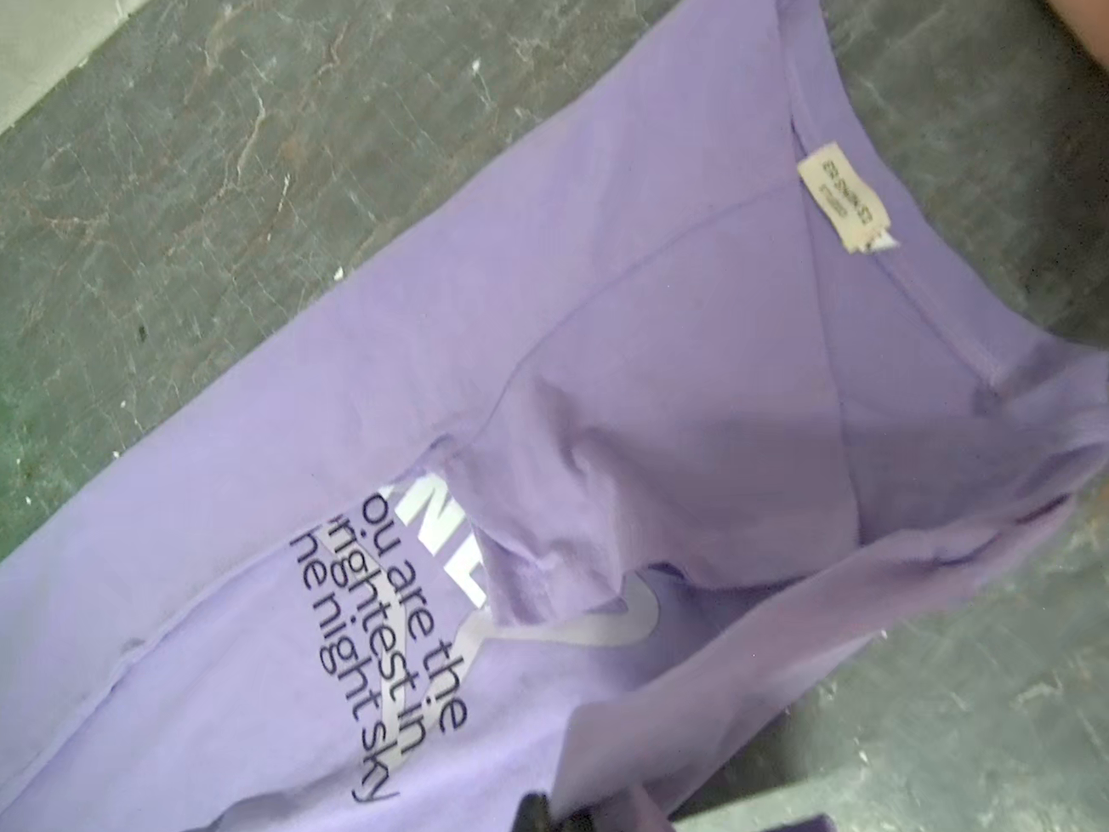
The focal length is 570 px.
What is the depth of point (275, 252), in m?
0.293
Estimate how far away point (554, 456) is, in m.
0.242
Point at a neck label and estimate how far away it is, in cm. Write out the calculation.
Position in the image: (847, 195)
Edge pixels: (816, 150), (880, 250)
Size in pixels = √((880 − 816)² + (250 − 150)²) = 119 px
Physical size ≈ 4.4 cm
Depth = focal length × physical size ÷ size in pixels = 570 × 4.4 ÷ 119 = 21.1 cm
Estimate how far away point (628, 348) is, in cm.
23.6
